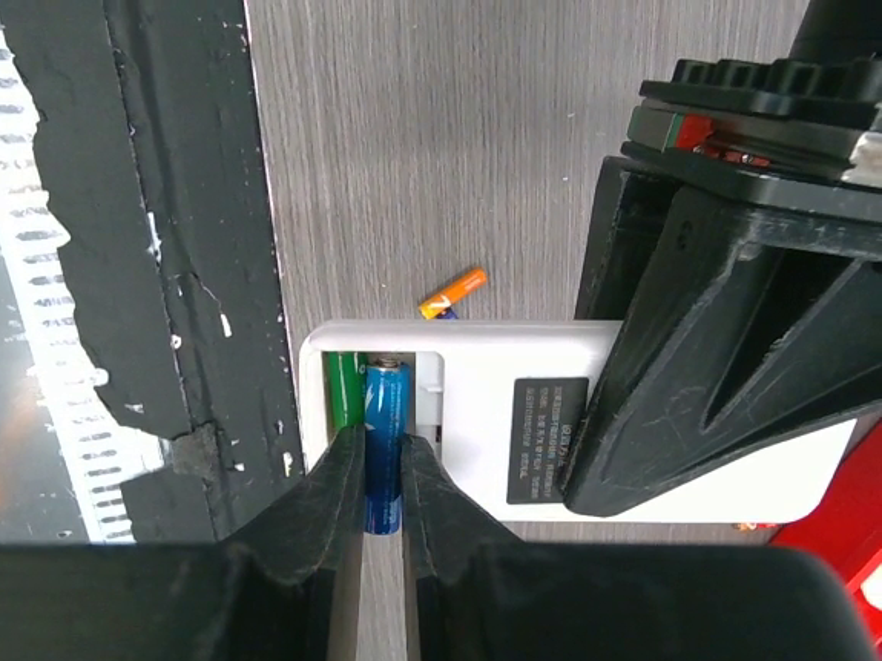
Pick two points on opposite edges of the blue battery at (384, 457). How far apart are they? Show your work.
Actual size ~ 4.0 cm
Endpoints: (381, 534), (388, 361)
Size in the image = sqrt((388 - 381)**2 + (534 - 361)**2) = 173 px
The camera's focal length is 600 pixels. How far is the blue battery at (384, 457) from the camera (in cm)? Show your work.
Depth = focal length * actual size / size in the image = 600 * 4.0 / 173 = 13.9 cm
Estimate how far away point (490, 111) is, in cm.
32.4
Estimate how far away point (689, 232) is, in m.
0.106
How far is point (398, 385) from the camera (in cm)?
13.9
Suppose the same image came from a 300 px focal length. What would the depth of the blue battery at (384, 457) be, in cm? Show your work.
Depth = focal length * actual size / size in the image = 300 * 4.0 / 173 = 6.9 cm
